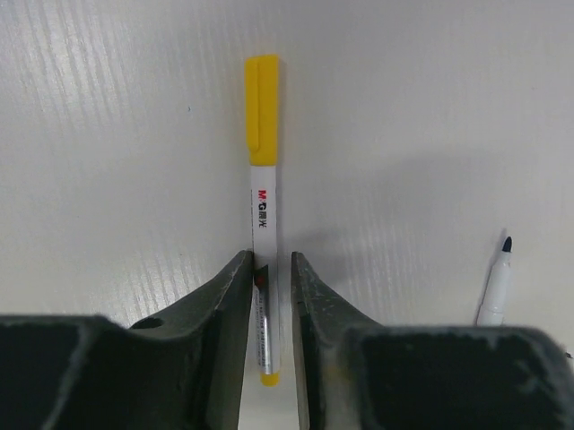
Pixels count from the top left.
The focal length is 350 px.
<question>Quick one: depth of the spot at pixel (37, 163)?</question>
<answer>Roughly 135 mm.</answer>
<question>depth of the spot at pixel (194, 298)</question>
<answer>Roughly 93 mm.</answer>
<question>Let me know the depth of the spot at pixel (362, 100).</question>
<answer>Roughly 143 mm.</answer>
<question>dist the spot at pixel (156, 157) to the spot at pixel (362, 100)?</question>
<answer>Roughly 86 mm.</answer>
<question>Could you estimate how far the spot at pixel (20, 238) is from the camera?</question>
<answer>Roughly 141 mm.</answer>
